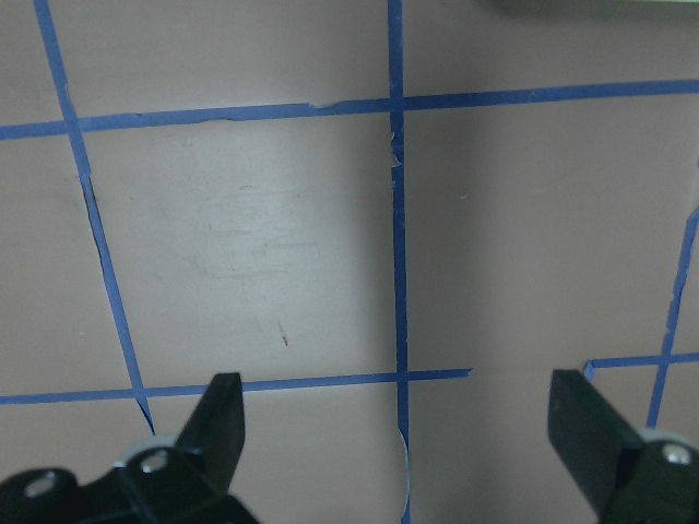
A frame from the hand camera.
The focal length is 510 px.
Q: The surface at (308,373) is how far from the camera in inches? Roughly is fine. Tell me briefly.
A: Approximately 18 inches.
Q: In three-dimensional space, how far apart are the surface at (652,384) and the surface at (595,296) in inches? Roughly is fine. Tell me briefly.
A: Around 5 inches.
Q: Is it the surface at (595,296) or the surface at (526,50) that's closer to the camera? Tell me briefly.
A: It's the surface at (526,50).
Q: Who is nearer to the camera, the surface at (652,384) or the surface at (14,129)? Tell me briefly.
A: The surface at (14,129), it seems.
Q: Find the distance between the surface at (69,373) and the camera. In inches, please. Roughly is fine. Tell me briefly.
A: 18 inches from the camera.
Q: Tell me how far it is between the surface at (526,50) and the surface at (69,373). In inches, please. Roughly is fine. Tell me briefly.
A: Close to 18 inches.
Q: Compute the depth of the surface at (78,341) in camera coordinates. In inches, please. Roughly is fine. Tell me briefly.
A: It's roughly 17 inches from the lens.
